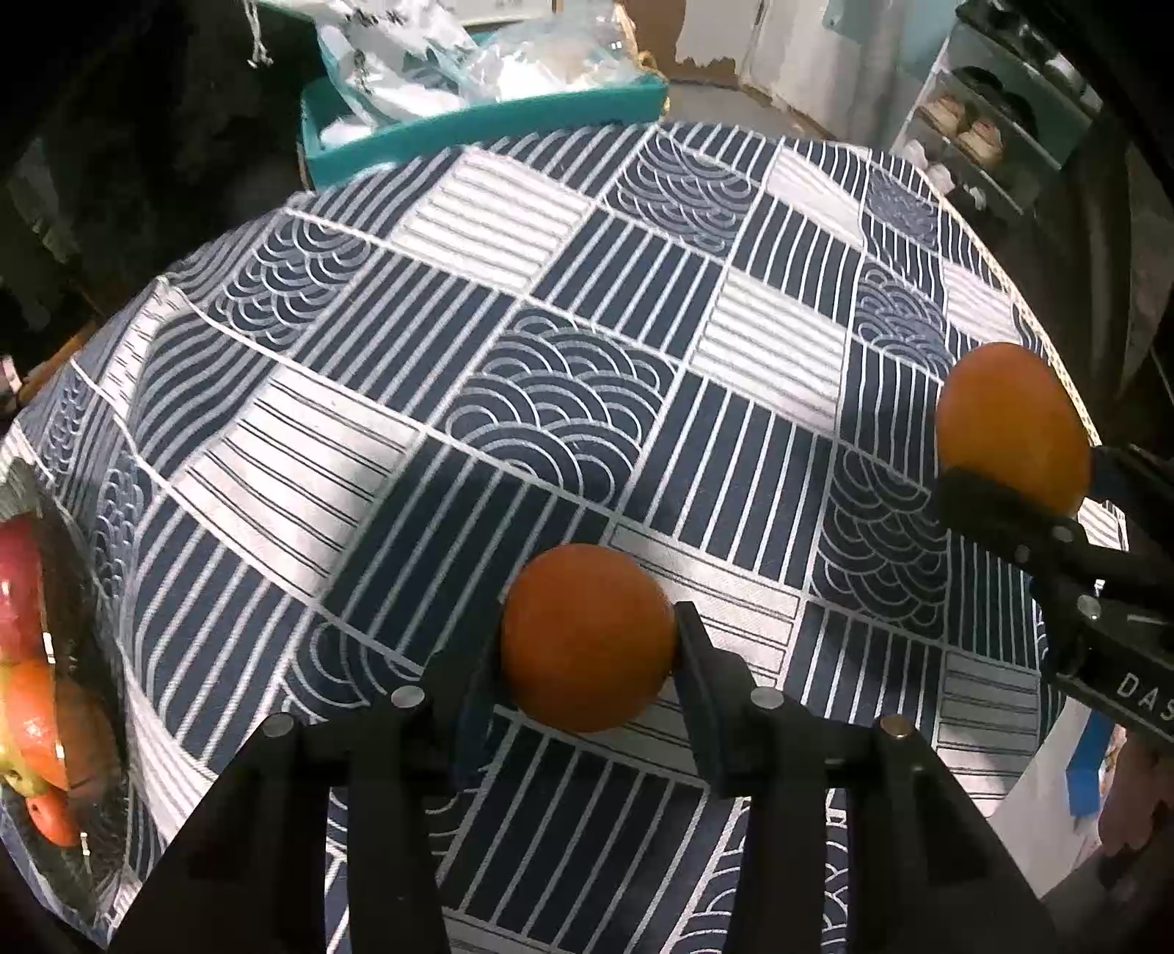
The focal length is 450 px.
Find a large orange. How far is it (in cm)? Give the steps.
Location: (588, 630)
Edge pixels: (502, 627), (674, 651)
Apparent size = sqrt((674 - 502)^2 + (651 - 627)^2) = 174 px
Physical size: about 3.8 cm
Depth = focal length * physical size / apparent size = 450 * 3.8 / 174 = 9.8 cm
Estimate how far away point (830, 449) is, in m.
0.17
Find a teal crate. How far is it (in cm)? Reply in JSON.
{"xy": [340, 160], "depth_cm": 24.7}
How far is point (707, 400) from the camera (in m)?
0.17
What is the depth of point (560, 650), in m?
0.09
